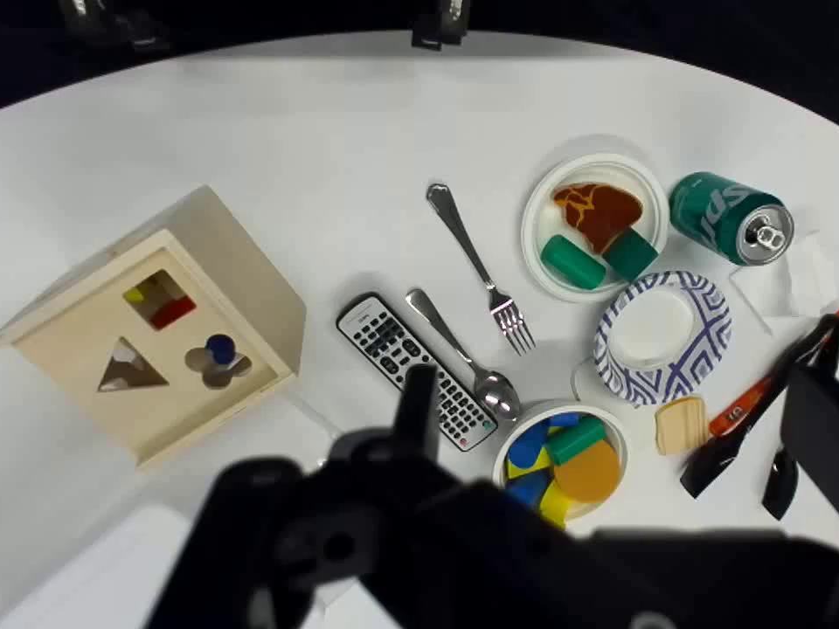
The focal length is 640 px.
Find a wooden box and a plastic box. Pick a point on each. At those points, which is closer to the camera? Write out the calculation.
Wooden box: pixel (171, 341), depth: about 46.3 cm
Plastic box: pixel (105, 577), depth: about 53.6 cm
Compare the depths: 46.3 < 53.6
Closer: wooden box
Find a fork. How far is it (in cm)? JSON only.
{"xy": [502, 308], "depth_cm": 65.1}
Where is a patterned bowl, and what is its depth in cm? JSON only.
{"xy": [704, 301], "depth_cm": 68.5}
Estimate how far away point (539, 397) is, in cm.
70.6
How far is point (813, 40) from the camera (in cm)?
140.9
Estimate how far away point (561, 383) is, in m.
0.705
